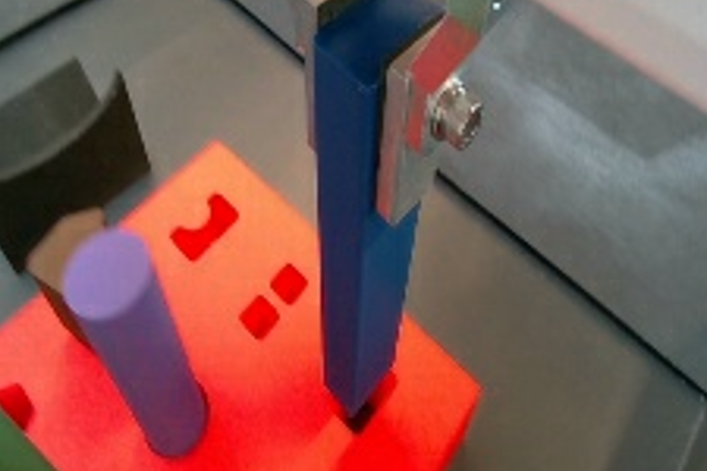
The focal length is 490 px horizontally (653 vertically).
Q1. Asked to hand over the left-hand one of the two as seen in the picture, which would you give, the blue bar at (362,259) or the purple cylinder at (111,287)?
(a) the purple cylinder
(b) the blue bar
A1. a

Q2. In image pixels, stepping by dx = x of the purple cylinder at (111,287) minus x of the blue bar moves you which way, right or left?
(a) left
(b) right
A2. a

